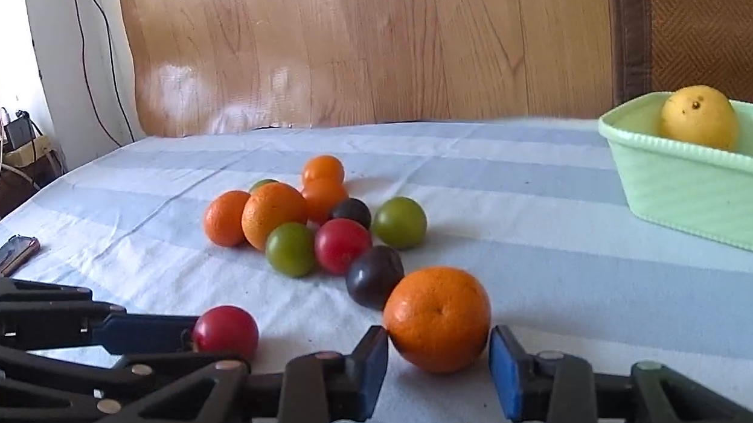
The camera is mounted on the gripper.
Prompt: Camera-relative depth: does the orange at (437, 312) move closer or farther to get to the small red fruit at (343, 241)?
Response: farther

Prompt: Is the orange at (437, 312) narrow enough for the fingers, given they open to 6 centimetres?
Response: Yes.

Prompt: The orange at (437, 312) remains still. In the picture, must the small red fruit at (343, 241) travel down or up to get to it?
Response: down

